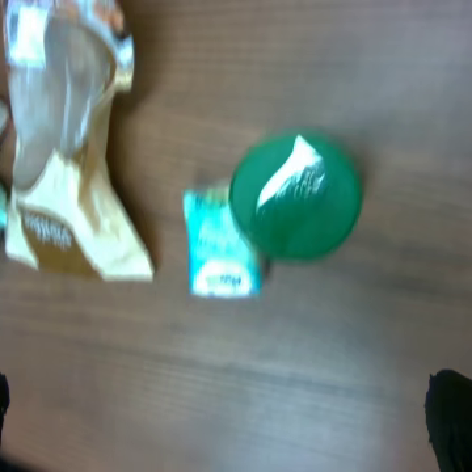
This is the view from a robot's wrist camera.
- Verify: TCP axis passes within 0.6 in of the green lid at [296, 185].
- No
